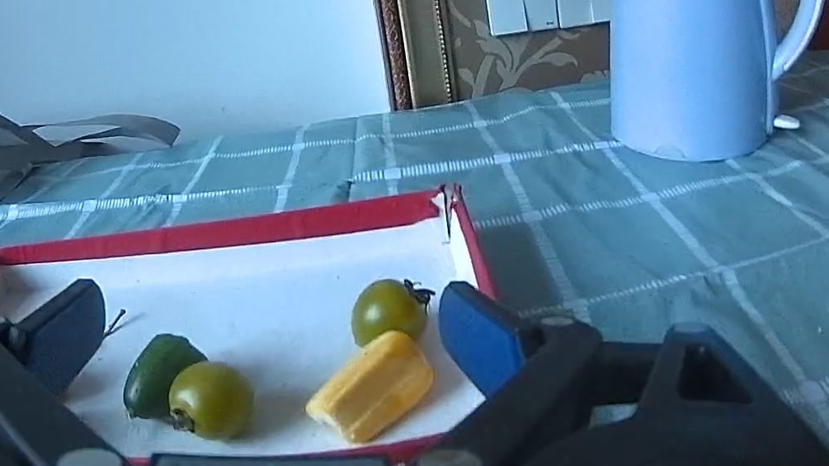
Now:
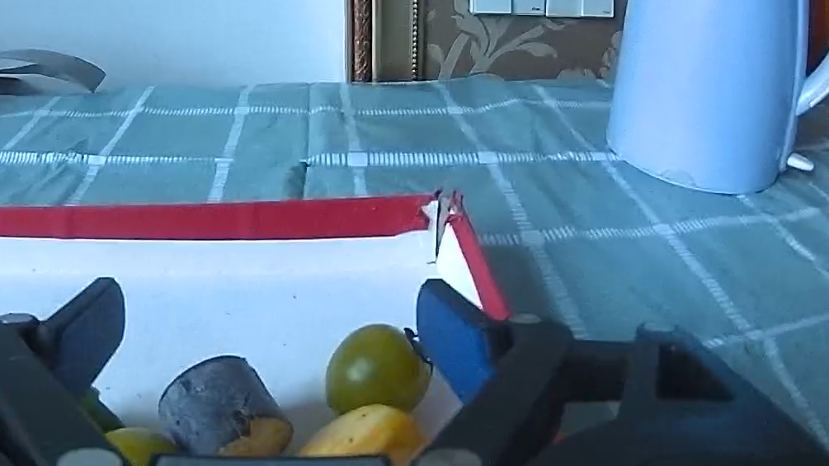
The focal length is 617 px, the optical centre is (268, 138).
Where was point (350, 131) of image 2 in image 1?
[389, 152]
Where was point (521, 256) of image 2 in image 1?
[521, 232]
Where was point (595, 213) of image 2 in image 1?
[590, 192]
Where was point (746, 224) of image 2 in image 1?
[728, 183]
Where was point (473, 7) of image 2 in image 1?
[493, 30]
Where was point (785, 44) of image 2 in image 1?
[750, 20]
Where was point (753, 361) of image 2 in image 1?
[713, 292]
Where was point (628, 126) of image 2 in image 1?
[625, 115]
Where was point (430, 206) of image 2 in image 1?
[438, 197]
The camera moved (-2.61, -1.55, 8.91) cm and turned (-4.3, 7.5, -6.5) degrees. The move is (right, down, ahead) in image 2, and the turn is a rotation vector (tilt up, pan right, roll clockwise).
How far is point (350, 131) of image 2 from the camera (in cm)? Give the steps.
Match in image 1: (389, 152)
Lens distortion: small
Without the rotation = (389, 152) rotated by (4.3, -7.5, 6.5) degrees = (307, 115)
Shift in x = 307 − 350 = -43 px
Pixels from centre = 307 − 268 = 39 px
Depth = (focal length × move right − pixels from centre × move ahead) / shift = (617 × (-2.61) − 39 × 8.91) / (-43) = (-1610.37 − 347.49) / (-43) = -1957.86 / (-43) = 45.5 cm
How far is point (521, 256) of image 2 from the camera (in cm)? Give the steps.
Match in image 1: (521, 232)
Lens distortion: too large to triangulate
Depth ≈ 29.6 cm
